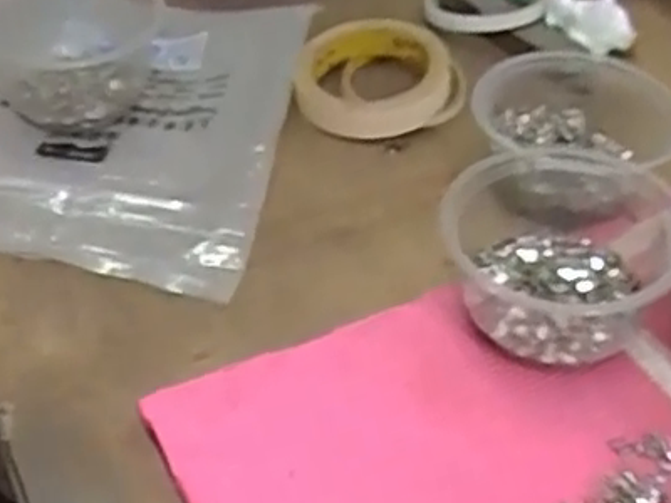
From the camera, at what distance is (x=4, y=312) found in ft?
1.620

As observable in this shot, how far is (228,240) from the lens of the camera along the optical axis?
540 millimetres

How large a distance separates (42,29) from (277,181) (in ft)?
0.650

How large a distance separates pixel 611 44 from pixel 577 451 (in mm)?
343

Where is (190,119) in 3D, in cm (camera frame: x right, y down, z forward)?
(-8.9, -8.1, 61.5)

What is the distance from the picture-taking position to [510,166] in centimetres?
50.3

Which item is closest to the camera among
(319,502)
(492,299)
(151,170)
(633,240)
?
(319,502)

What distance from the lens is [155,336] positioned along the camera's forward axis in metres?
0.495

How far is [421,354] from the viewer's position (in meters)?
0.479

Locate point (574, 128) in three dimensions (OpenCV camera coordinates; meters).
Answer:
(0.142, -0.073, 0.590)

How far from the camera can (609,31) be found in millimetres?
695

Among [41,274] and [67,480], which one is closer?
[67,480]

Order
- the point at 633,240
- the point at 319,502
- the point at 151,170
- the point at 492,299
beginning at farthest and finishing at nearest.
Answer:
1. the point at 151,170
2. the point at 633,240
3. the point at 492,299
4. the point at 319,502

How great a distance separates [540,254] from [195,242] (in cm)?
18.4

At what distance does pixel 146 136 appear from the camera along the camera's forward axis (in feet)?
1.992

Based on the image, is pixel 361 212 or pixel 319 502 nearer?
pixel 319 502

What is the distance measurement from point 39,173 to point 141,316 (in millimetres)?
115

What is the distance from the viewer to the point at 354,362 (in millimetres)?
475

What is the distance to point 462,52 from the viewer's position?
27.55 inches

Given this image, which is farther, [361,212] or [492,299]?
[361,212]

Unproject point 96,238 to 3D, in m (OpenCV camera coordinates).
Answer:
(-0.129, -0.007, 0.544)

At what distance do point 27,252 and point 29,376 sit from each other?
0.075 meters

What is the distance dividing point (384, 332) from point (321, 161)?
142 mm
